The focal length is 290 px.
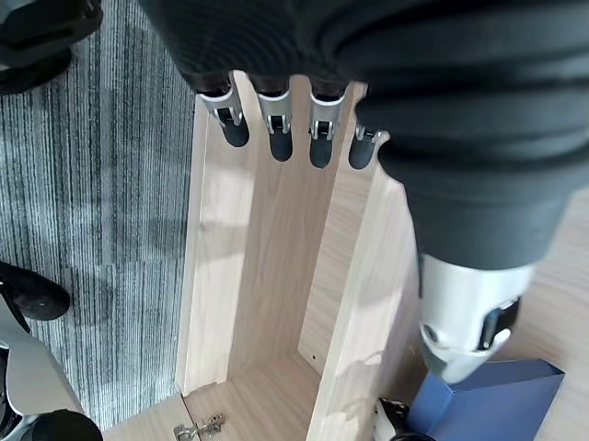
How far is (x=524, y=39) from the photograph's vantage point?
4.0 centimetres

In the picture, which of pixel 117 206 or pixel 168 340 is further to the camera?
pixel 168 340

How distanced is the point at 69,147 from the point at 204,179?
0.687 ft

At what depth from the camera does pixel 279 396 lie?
674 millimetres

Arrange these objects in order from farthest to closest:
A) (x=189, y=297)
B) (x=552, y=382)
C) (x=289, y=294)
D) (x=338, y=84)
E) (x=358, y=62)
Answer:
(x=289, y=294), (x=189, y=297), (x=552, y=382), (x=338, y=84), (x=358, y=62)

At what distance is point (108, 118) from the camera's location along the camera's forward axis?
0.48 metres

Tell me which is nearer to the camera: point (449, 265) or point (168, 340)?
point (449, 265)

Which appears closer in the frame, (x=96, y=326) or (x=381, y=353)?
(x=381, y=353)

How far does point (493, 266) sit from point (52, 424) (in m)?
0.41

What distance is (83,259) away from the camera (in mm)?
521

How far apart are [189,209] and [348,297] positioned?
43.4cm

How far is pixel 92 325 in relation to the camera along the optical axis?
564 mm

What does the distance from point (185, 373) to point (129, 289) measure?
0.22 m

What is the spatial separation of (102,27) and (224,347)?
2.096 ft

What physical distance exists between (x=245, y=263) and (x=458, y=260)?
0.59 meters

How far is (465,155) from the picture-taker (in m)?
0.05

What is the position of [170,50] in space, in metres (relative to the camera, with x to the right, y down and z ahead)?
(-0.034, -0.049, 0.076)

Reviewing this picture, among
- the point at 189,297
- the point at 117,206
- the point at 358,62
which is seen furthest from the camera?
the point at 189,297

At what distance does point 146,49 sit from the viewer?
0.48 meters

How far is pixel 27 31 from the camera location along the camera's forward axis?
0.18 metres

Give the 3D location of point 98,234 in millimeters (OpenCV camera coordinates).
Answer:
(-366, -1, 522)

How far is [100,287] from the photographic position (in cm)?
55.2

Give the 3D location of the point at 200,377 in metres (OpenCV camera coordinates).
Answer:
(-0.230, 0.326, 0.659)
